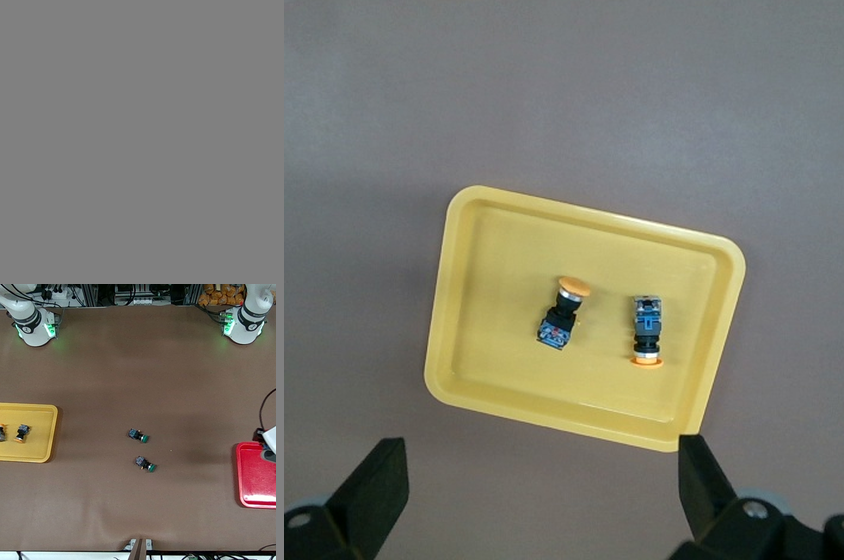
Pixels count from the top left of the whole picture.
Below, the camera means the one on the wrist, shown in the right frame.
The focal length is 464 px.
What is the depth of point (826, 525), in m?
0.098
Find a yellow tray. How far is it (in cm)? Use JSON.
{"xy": [476, 345], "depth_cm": 56.3}
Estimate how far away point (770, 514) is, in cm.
10.2
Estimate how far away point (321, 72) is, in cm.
51.2
